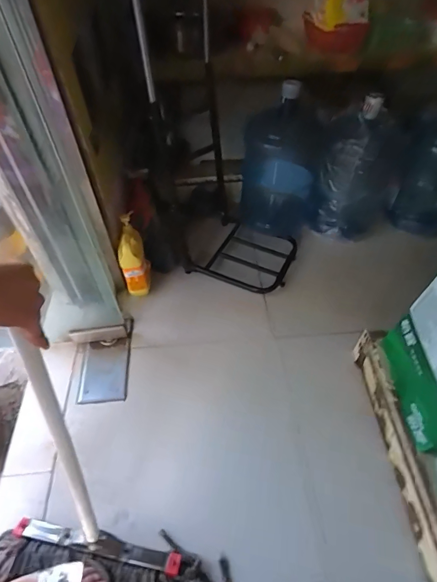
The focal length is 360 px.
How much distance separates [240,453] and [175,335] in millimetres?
404

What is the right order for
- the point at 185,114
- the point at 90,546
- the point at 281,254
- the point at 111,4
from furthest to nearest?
the point at 281,254
the point at 185,114
the point at 111,4
the point at 90,546

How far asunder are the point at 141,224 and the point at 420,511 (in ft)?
3.824

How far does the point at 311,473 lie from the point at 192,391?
15.57 inches

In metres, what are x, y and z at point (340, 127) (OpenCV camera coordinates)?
(0.394, -0.528, 1.154)

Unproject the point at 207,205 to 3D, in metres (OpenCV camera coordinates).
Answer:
(-0.045, -0.344, 1.438)

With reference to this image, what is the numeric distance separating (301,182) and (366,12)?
56.2 centimetres

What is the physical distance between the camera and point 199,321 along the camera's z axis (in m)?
1.188

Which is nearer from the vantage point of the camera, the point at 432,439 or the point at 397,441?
the point at 432,439

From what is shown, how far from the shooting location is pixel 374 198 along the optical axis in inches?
47.10

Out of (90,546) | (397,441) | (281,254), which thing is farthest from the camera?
(281,254)

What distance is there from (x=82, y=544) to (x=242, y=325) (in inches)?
27.15

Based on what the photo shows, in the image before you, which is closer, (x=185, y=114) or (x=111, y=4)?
(x=111, y=4)

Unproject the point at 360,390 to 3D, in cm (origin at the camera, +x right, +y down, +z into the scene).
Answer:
(39.8, 28.0, 100.4)

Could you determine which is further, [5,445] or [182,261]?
[182,261]

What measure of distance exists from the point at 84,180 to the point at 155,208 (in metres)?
0.449

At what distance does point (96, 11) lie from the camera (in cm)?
99.7

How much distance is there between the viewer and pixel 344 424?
3.207ft

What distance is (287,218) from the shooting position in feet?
4.676

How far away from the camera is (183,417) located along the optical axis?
3.467 feet

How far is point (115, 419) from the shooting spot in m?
1.026

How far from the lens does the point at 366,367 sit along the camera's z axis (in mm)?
1009

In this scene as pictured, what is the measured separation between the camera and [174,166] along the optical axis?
1.365 meters
